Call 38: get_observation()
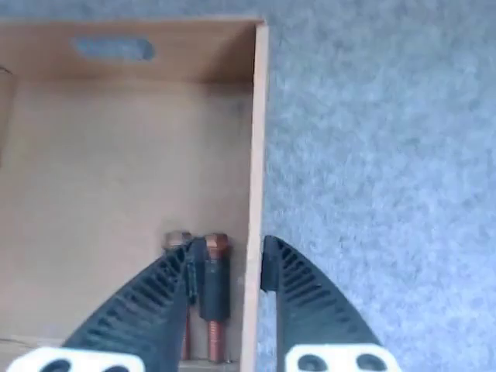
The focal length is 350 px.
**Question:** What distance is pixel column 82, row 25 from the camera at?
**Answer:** 17.6 cm

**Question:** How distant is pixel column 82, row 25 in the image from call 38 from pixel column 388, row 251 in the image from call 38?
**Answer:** 20.8 cm

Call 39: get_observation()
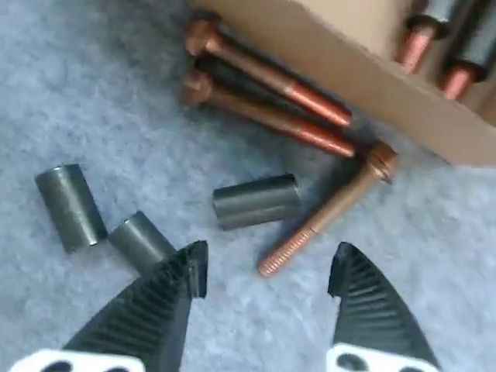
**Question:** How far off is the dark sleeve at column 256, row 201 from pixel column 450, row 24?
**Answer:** 9.6 cm

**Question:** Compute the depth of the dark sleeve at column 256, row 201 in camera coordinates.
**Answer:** 13.2 cm

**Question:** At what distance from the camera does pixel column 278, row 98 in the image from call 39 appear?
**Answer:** 14.0 cm

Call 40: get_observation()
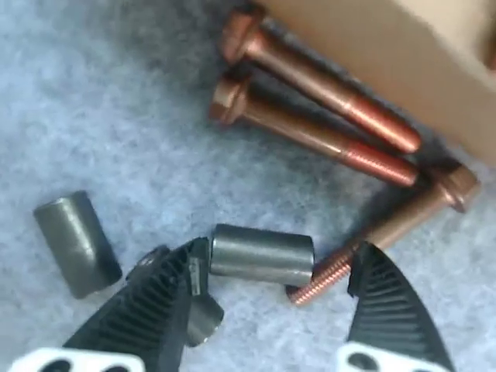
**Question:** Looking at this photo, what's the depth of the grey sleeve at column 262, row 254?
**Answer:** 11.0 cm

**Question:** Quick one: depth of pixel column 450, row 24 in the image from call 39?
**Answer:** 12.9 cm

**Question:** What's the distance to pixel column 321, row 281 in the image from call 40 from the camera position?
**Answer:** 12.0 cm

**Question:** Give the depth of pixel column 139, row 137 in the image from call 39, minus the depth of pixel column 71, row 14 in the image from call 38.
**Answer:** -10.6 cm

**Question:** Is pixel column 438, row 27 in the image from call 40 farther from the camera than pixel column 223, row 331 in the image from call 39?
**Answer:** no

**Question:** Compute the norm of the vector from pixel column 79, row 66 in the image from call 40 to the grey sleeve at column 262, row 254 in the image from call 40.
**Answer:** 8.4 cm

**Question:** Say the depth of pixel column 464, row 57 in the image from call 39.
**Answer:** 12.8 cm

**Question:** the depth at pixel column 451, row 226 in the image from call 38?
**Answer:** 20.7 cm

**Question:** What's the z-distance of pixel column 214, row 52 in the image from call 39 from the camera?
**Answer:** 13.2 cm

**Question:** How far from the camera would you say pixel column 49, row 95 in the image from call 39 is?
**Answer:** 14.3 cm

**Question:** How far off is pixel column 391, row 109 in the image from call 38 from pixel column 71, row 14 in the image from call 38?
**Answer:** 22.7 cm

